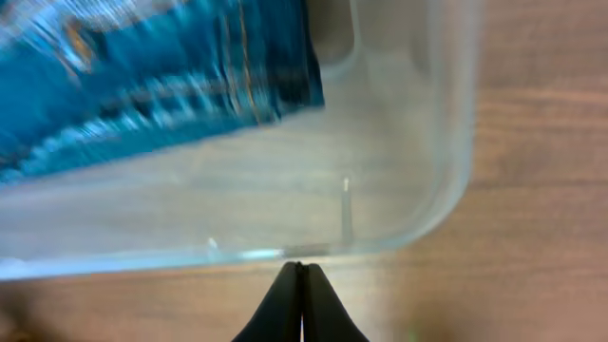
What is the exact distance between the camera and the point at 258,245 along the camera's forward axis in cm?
28.6

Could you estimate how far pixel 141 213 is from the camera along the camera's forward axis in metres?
0.278

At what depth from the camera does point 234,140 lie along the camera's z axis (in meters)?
0.229

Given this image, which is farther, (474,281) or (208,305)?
(208,305)

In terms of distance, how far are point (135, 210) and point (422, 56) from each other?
0.864ft

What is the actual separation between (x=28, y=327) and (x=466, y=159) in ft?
1.842

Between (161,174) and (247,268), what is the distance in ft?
0.407

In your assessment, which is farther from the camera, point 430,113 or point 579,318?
point 579,318

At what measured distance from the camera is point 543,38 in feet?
0.573

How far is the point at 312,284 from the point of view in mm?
77

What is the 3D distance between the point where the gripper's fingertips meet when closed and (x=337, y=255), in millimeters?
197

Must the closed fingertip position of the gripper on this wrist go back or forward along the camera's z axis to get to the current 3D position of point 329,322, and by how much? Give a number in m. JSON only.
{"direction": "back", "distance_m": 0.035}

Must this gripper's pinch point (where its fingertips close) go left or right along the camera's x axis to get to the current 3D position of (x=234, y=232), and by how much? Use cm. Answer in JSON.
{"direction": "left", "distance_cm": 6.1}

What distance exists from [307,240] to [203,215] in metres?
0.095

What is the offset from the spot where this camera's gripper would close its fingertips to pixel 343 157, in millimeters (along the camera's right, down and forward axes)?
(31, -44, 133)

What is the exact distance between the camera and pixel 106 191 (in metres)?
0.267

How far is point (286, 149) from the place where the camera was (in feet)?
0.751

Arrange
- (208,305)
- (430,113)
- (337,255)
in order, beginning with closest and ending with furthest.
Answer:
(430,113) → (337,255) → (208,305)

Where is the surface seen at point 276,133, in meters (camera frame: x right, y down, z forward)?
(-0.018, -0.026, 0.223)

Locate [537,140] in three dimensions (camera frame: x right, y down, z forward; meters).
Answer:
(0.160, -0.020, 0.207)

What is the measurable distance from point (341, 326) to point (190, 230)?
0.253m

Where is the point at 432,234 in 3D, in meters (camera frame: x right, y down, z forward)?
(0.111, 0.055, 0.260)

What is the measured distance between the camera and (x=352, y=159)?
228 millimetres

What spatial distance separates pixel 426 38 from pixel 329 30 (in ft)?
0.188

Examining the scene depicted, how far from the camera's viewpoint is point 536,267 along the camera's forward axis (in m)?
0.270

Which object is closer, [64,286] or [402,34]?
[402,34]

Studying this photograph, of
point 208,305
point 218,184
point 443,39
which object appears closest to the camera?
point 443,39
